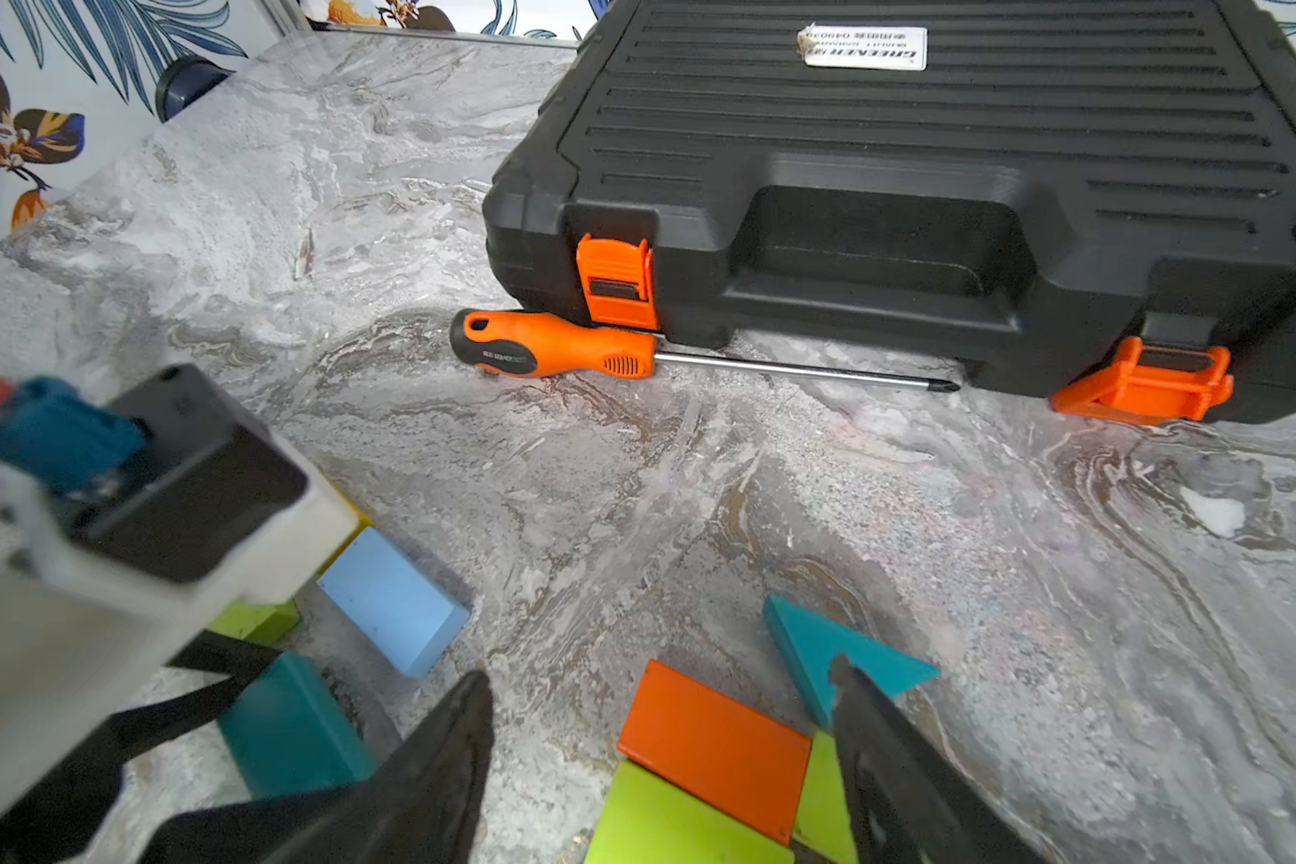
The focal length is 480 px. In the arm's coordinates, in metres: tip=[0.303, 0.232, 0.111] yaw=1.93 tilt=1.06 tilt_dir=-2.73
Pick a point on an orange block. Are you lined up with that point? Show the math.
Orange block: pixel (732, 757)
Spot straight below the gripper: (688, 729)
Gap right in the picture ≈ 0.014 m
Gap up in the picture ≈ -0.007 m
Picture right, in the arm's axes = (cos(yaw), sin(yaw)) = (cos(1.93), sin(1.93)) = (-0.352, 0.936)
Picture up, in the arm's axes = (-sin(yaw), cos(yaw)) = (-0.936, -0.352)
Move = gap right × picture right + gap up × picture up = 0.014 × (-0.352, 0.936) + (-0.007) × (-0.936, -0.352) = (0.002, 0.016) m
New position = tip + move = (0.303, 0.232) + (0.002, 0.016) = (0.305, 0.248) m
Distance to move = √(0.002² + 0.016²) = 0.016 m
Lined up (within 0.02 m)? 0.016 < 0.02, so yes
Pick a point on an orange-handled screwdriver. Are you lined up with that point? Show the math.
Orange-handled screwdriver: pixel (511, 343)
Spot straight below the gripper: (688, 729)
Gap right in the picture ≈ -0.086 m
Gap up in the picture ≈ 0.153 m
Picture right, in the arm's axes = (cos(yaw), sin(yaw)) = (cos(1.93), sin(1.93)) = (-0.352, 0.936)
Picture up, in the arm's axes = (-sin(yaw), cos(yaw)) = (-0.936, -0.352)
Move = gap right × picture right + gap up × picture up = -0.086 × (-0.352, 0.936) + 0.153 × (-0.936, -0.352) = (-0.113, -0.134) m
New position = tip + move = (0.303, 0.232) + (-0.113, -0.134) = (0.190, 0.098) m
Distance to move = √((-0.113)² + (-0.134)²) = 0.175 m
Lined up (within 0.02 m)? 0.175 ≥ 0.02, so no
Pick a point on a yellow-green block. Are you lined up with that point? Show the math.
Yellow-green block: pixel (660, 826)
Spot straight below the gripper: (688, 729)
Gap right in the picture ≈ -0.009 m
Gap up in the picture ≈ -0.025 m
Picture right, in the arm's axes = (cos(yaw), sin(yaw)) = (cos(1.93), sin(1.93)) = (-0.352, 0.936)
Picture up, in the arm's axes = (-sin(yaw), cos(yaw)) = (-0.936, -0.352)
Move = gap right × picture right + gap up × picture up = -0.009 × (-0.352, 0.936) + (-0.025) × (-0.936, -0.352) = (0.027, 0.000) m
New position = tip + move = (0.303, 0.232) + (0.027, 0.000) = (0.330, 0.232) m
Distance to move = √(0.027² + 0.000²) = 0.027 m
Lined up (within 0.02 m)? 0.027 ≥ 0.02, so no
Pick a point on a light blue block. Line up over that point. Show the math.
Light blue block: pixel (401, 610)
Spot straight below the gripper: (688, 729)
Gap right in the picture ≈ -0.117 m
Gap up in the picture ≈ 0.038 m
Picture right, in the arm's axes = (cos(yaw), sin(yaw)) = (cos(1.93), sin(1.93)) = (-0.352, 0.936)
Picture up, in the arm's axes = (-sin(yaw), cos(yaw)) = (-0.936, -0.352)
Move = gap right × picture right + gap up × picture up = -0.117 × (-0.352, 0.936) + 0.038 × (-0.936, -0.352) = (0.006, -0.123) m
New position = tip + move = (0.303, 0.232) + (0.006, -0.123) = (0.309, 0.109) m
Distance to move = √(0.006² + (-0.123)²) = 0.123 m
Lined up to begin with (within 0.02 m)? 0.123 ≥ 0.02, so no
